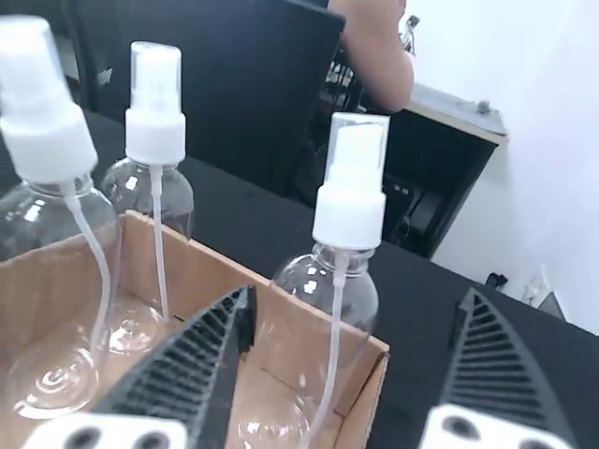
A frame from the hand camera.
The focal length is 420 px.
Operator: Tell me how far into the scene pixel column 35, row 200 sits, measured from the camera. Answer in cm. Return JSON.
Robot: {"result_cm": 13.1}
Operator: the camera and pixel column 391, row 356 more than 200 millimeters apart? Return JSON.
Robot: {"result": true}
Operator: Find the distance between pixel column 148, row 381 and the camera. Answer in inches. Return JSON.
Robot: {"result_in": 3.4}
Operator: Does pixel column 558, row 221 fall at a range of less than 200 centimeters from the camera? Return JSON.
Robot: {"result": true}
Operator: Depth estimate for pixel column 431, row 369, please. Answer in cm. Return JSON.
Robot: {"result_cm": 25.9}
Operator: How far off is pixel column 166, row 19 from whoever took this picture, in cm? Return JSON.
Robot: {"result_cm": 58.7}
